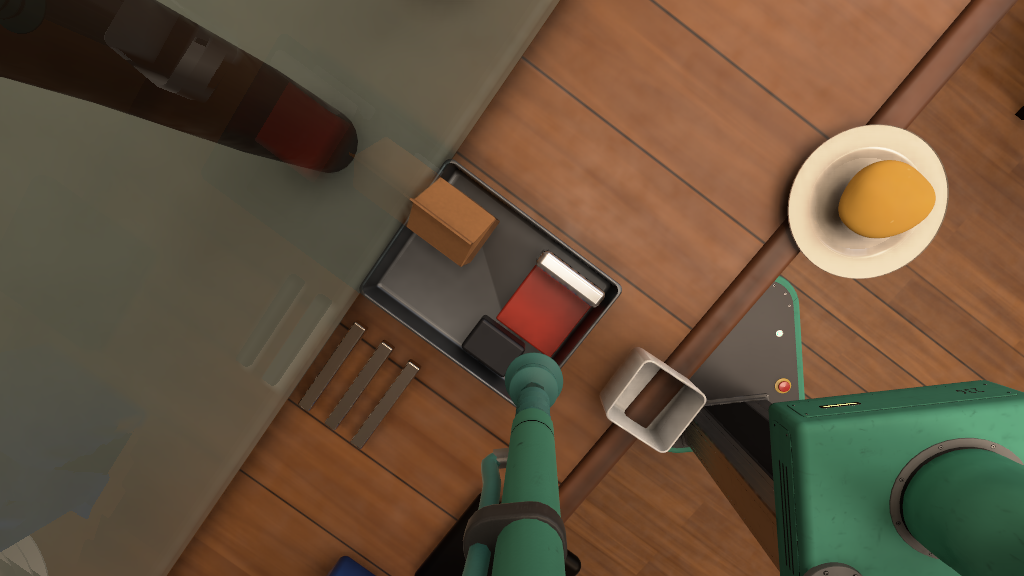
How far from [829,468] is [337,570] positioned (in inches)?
27.12

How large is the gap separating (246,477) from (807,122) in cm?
89.9

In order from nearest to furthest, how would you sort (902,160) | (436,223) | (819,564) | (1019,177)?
(436,223) < (902,160) < (819,564) < (1019,177)

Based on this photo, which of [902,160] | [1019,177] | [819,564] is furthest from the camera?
[1019,177]

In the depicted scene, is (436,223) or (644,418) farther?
(644,418)

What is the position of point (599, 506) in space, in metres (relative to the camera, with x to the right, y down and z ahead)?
(0.348, 0.869, 1.587)

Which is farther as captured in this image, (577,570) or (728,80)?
(577,570)

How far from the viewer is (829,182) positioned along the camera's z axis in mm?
480

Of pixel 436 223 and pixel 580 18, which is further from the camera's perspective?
pixel 580 18

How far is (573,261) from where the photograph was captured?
1.692 feet

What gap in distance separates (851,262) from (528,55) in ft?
1.534

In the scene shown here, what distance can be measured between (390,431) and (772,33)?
2.309ft

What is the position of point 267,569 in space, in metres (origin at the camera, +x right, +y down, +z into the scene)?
(-0.375, 0.431, 0.612)

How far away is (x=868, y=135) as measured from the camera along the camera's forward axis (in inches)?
18.27

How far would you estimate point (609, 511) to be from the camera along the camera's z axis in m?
1.588

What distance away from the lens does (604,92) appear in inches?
19.32

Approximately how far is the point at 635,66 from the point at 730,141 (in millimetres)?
148

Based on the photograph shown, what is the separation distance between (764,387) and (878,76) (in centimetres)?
99.3

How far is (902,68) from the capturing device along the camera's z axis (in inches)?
18.41

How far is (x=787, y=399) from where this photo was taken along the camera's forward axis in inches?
48.08

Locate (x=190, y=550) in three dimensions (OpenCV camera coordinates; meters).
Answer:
(-0.496, 0.405, 0.615)

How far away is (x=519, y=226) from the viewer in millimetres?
514

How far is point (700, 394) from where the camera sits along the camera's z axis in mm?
484
